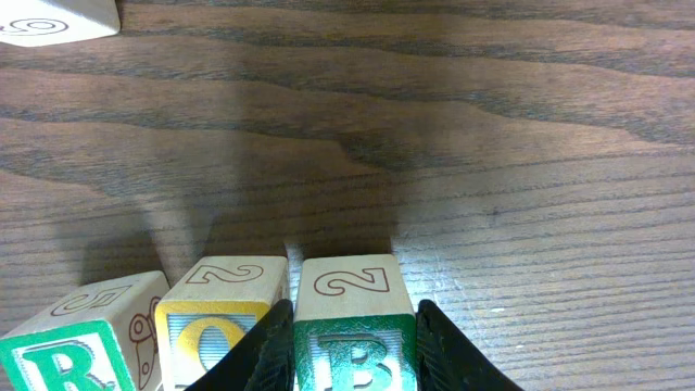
To narrow the gap between the block at pixel (x=353, y=314) and the cube at pixel (x=228, y=291) by nudging only the cube at pixel (x=228, y=291), which side of the cube at pixel (x=228, y=291) do you touch, right or left, in the camera's view?
left
Measuring horizontal pixel position from the image's left edge, is the cube at pixel (x=228, y=291) nearer to that edge than the block at pixel (x=353, y=314)?
yes
